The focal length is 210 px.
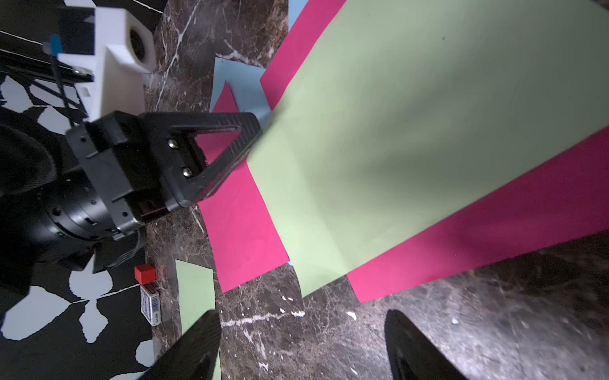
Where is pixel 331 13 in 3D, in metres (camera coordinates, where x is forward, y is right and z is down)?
(0.160, 0.023, -0.127)

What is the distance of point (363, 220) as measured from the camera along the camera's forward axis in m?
0.150

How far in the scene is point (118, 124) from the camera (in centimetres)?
12.3

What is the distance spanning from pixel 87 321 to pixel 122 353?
11.3cm

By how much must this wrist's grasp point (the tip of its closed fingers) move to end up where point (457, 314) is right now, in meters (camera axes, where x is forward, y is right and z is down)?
(0.021, 0.085, 0.010)

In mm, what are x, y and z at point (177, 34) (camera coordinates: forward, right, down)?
(352, -205, -248)

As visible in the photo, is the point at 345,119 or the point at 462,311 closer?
the point at 462,311

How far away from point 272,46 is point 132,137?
146mm

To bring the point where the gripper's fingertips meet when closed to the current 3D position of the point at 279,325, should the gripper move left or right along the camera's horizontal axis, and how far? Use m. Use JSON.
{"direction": "left", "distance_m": 0.023}

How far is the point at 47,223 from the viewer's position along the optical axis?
139 millimetres

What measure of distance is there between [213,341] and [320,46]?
18.9cm

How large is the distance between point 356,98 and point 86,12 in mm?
181

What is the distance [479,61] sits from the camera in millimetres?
105

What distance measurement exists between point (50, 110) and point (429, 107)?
2.555 ft

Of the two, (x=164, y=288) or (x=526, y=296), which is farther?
(x=164, y=288)

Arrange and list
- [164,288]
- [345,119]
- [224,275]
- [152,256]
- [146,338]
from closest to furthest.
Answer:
[345,119], [224,275], [164,288], [152,256], [146,338]

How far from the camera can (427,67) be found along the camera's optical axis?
0.120 metres

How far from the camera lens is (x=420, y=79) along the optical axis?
0.123 m

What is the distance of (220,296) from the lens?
0.296m

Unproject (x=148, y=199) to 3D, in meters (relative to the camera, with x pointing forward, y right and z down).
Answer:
(0.139, -0.100, 0.003)

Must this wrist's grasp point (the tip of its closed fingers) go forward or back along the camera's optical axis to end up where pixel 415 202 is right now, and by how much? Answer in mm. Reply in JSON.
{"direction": "forward", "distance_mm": 32}

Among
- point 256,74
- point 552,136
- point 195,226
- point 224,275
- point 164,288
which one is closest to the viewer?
point 552,136

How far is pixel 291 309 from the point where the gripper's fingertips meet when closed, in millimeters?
121

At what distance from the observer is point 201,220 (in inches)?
12.75

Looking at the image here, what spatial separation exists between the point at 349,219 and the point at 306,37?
0.143m

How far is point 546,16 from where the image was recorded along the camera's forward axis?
0.090 m

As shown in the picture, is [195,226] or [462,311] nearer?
[462,311]
